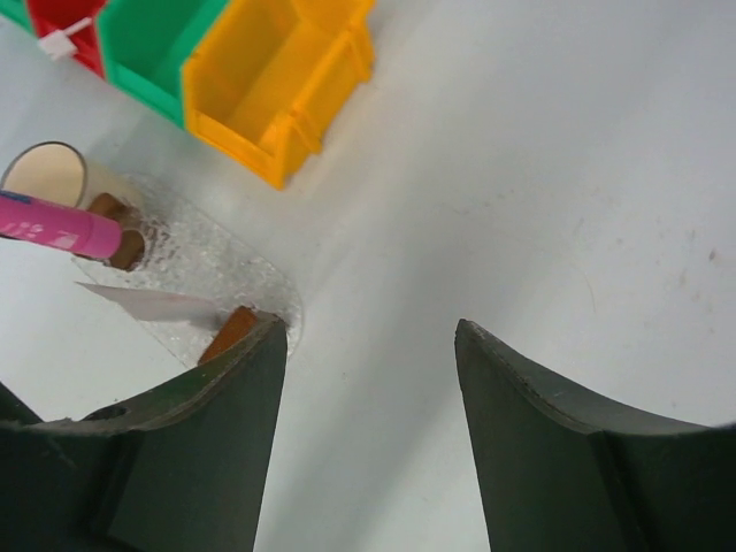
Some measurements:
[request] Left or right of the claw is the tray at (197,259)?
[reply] left
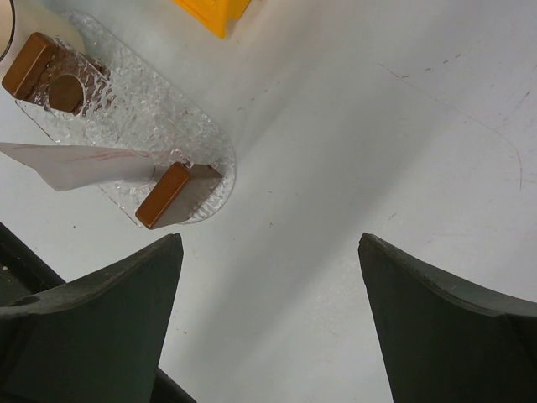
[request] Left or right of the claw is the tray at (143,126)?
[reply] left
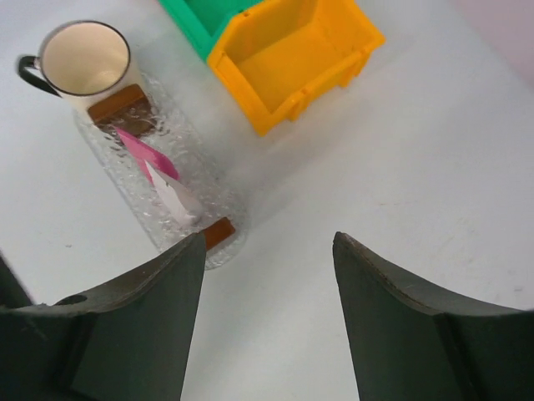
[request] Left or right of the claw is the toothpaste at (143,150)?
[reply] left
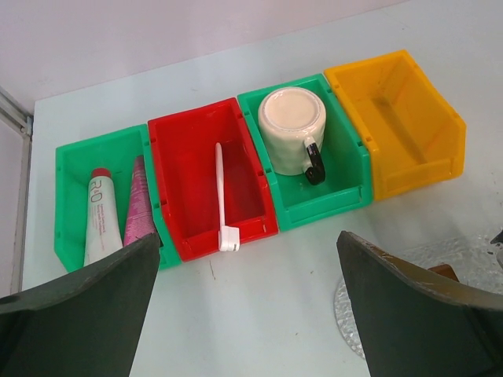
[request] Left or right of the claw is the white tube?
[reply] left
